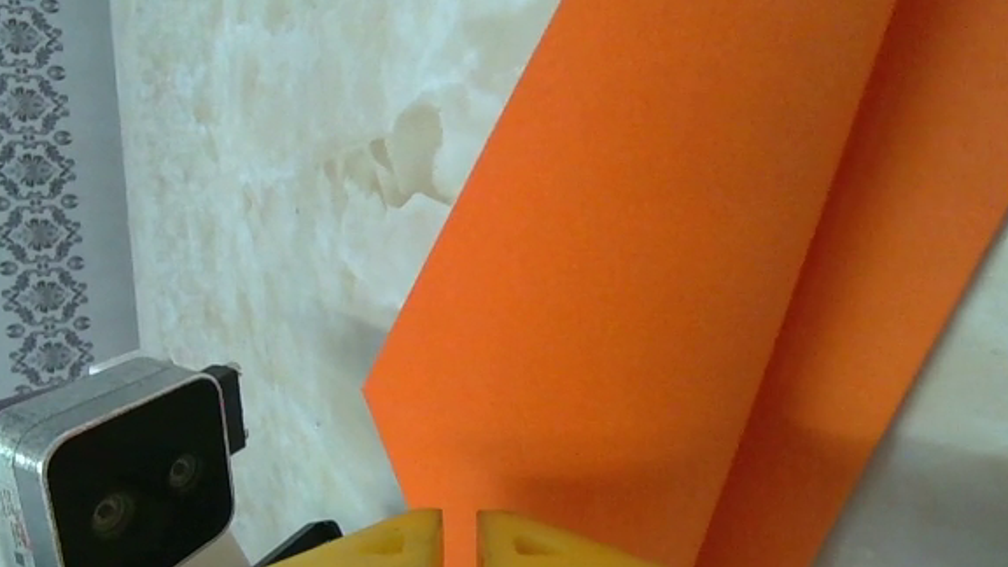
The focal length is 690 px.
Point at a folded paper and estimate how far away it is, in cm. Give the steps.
Pixel: (685, 207)
Endpoints: (488, 139), (920, 367)
Size in the image = √((920 - 488)² + (367 - 139)²) = 488 px
True size ≈ 6.1 cm
Depth = focal length × true size / size in the image = 690 × 6.1 / 488 = 8.6 cm
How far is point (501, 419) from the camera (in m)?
0.097
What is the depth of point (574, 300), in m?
0.090
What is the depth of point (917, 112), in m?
0.079
